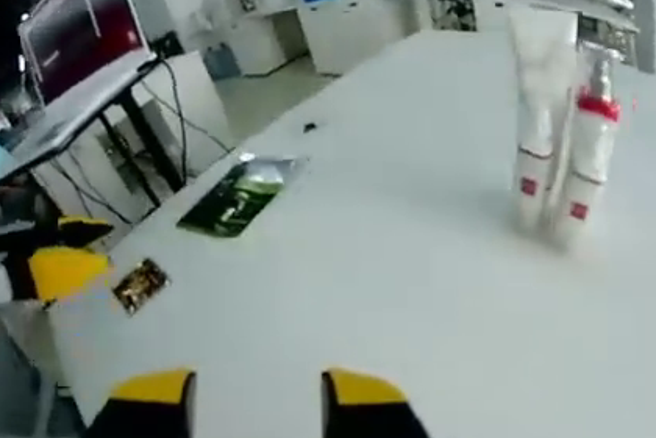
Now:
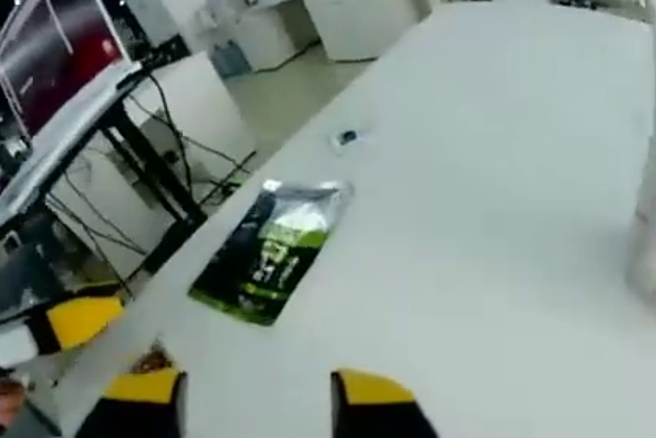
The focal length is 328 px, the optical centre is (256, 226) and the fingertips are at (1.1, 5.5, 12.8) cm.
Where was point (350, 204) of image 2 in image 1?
[307, 172]
